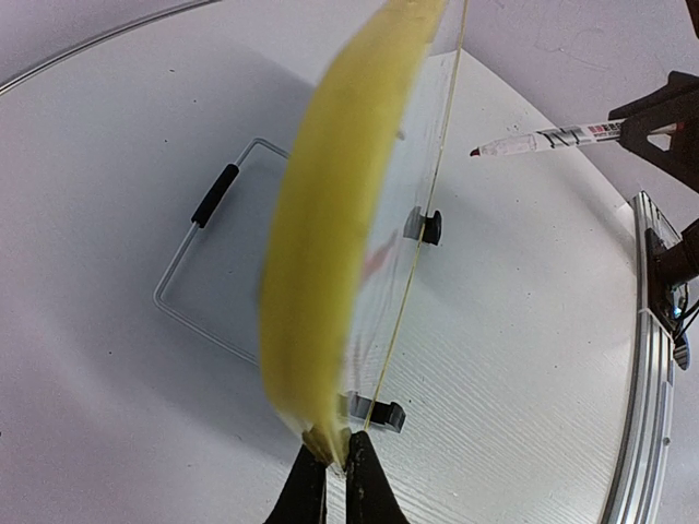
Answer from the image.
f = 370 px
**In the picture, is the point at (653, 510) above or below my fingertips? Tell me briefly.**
The point at (653, 510) appears below the fingertips in the picture.

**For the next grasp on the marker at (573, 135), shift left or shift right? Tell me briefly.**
From what I can see, right.

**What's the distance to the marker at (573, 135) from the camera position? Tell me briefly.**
I'd say 149 millimeters.

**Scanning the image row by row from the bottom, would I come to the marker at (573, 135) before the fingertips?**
No.

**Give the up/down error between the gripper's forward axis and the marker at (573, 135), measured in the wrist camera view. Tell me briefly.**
Should be 75 millimeters up.

